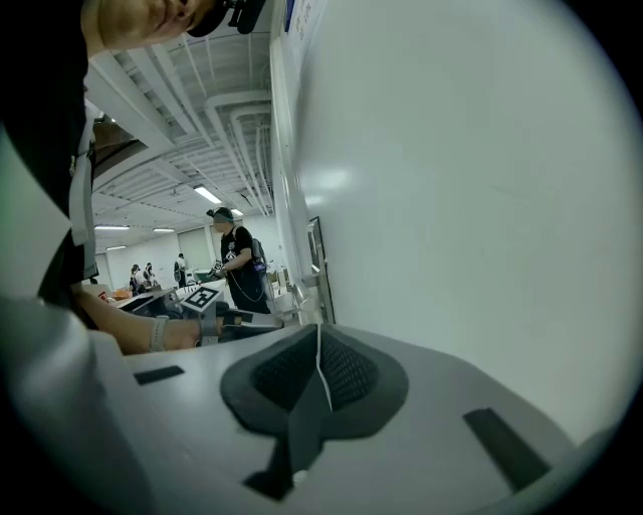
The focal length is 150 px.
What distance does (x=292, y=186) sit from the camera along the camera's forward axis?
0.43 metres

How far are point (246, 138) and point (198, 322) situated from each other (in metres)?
1.96

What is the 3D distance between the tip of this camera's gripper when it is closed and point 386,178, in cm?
12.0

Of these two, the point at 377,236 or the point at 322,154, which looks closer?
the point at 377,236

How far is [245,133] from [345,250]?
188.8cm

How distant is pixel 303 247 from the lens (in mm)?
446

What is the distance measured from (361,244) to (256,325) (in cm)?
21.7

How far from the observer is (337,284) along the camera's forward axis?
0.26 m

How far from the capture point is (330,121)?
0.15 metres

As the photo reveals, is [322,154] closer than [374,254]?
No

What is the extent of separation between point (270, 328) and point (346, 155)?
279 mm

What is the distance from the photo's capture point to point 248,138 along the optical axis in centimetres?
139.8

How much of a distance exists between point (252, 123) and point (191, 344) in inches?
70.25

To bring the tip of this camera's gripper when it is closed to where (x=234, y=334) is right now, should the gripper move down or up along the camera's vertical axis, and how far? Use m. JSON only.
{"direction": "down", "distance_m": 0.088}

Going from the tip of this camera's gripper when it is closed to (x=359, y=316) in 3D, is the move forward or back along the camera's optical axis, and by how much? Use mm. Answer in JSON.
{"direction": "forward", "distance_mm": 89}

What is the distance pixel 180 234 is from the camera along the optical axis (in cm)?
295.8

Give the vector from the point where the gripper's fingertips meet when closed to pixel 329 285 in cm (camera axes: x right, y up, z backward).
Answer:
(2.2, -1.2, -19.3)

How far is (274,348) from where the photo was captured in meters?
0.07

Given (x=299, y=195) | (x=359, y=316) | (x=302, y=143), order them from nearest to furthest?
(x=359, y=316) → (x=302, y=143) → (x=299, y=195)

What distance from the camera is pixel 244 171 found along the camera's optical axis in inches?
84.17

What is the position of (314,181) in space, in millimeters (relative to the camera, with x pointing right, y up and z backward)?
(-12, 130, -264)

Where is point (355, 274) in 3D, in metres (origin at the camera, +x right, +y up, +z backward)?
(0.042, -0.027, -0.187)

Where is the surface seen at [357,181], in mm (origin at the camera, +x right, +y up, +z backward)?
(35, 69, -138)

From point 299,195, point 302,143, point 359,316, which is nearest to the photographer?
point 359,316

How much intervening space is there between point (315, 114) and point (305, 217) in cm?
23.7

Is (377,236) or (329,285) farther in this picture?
(329,285)

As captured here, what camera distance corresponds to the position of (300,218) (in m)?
0.43
